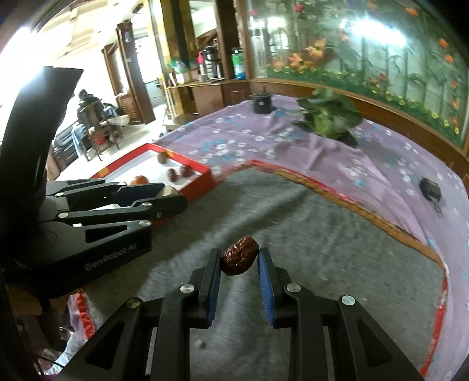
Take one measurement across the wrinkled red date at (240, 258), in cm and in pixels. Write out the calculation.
Physical size ~ 2.0 cm
Edge pixels: (230, 245), (248, 268)
Size in pixels = sqrt((248 - 230)**2 + (268 - 245)**2) = 29 px
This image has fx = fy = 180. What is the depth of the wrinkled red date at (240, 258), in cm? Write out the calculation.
Depth = focal length * physical size / size in pixels = 180 * 2.0 / 29 = 12.4 cm
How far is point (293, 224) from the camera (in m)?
0.210
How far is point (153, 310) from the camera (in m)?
0.064
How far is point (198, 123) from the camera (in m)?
0.477
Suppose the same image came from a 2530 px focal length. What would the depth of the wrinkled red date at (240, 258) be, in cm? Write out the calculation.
Depth = focal length * physical size / size in pixels = 2530 * 2.0 / 29 = 174.5 cm
